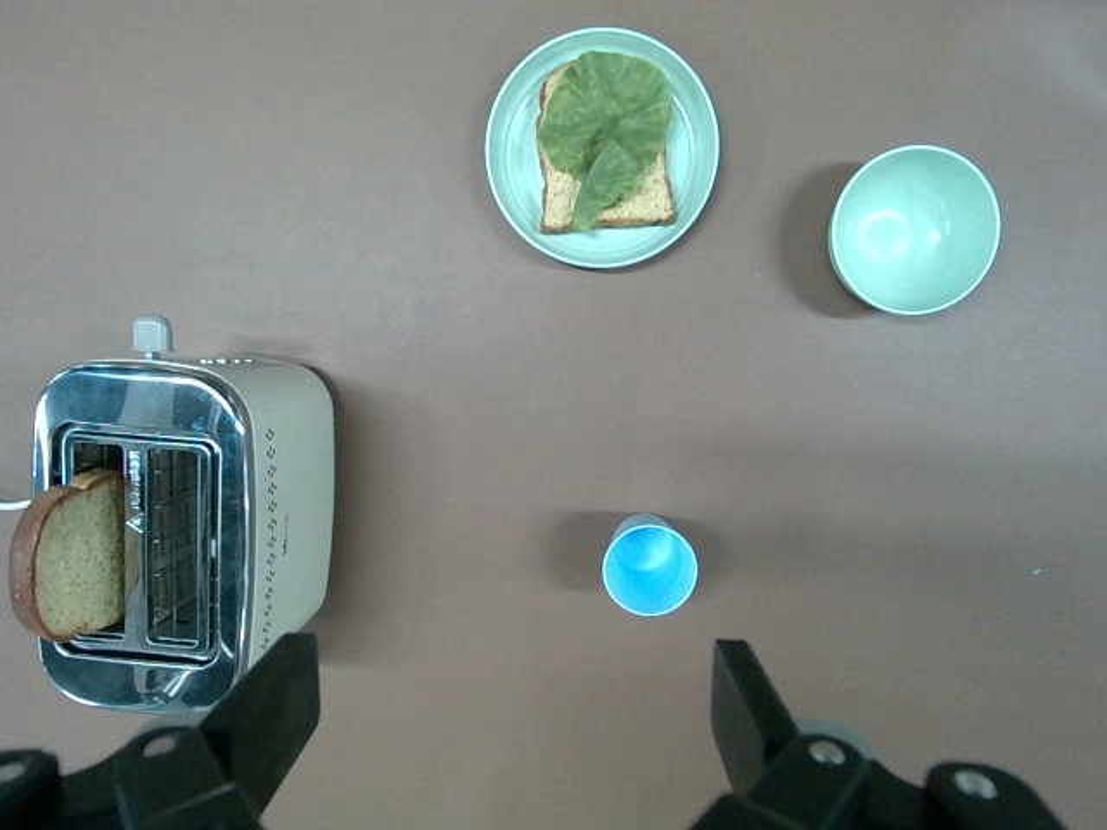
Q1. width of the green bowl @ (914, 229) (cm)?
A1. Roughly 13.5cm

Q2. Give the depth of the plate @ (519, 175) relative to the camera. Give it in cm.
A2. Roughly 58.8cm

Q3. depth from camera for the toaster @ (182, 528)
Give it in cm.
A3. Roughly 49.5cm

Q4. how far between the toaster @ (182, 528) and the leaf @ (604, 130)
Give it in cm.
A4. Roughly 46.0cm

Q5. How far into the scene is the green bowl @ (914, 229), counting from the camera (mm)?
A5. Roughly 579mm

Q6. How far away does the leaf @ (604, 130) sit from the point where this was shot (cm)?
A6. Roughly 56.4cm

